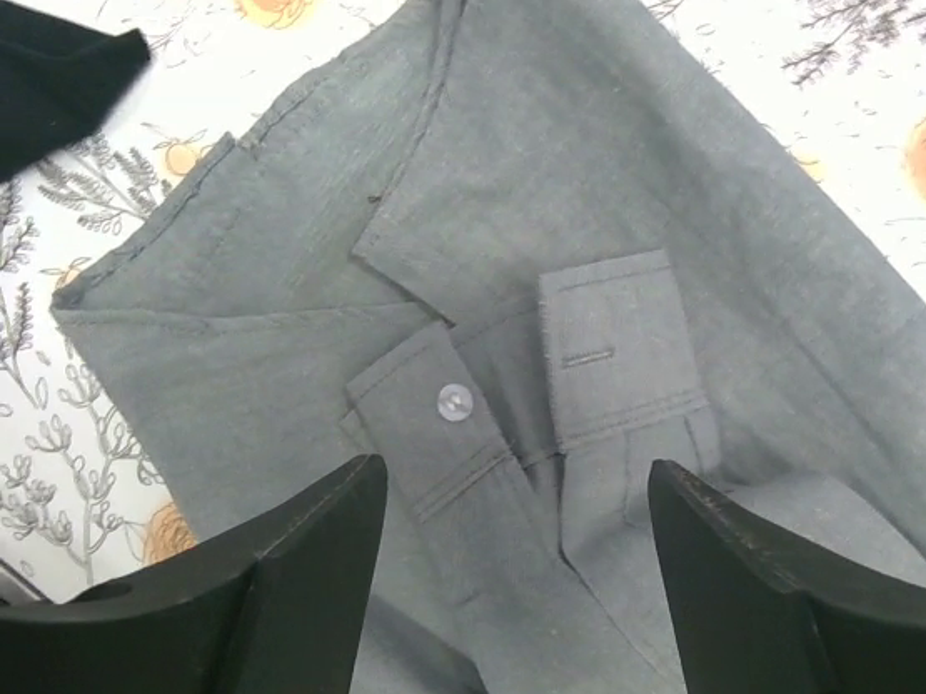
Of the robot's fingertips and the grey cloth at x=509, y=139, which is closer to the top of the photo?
The grey cloth at x=509, y=139 is closer to the top edge than the robot's fingertips.
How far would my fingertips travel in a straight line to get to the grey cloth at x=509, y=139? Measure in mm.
Estimated at 127 millimetres.
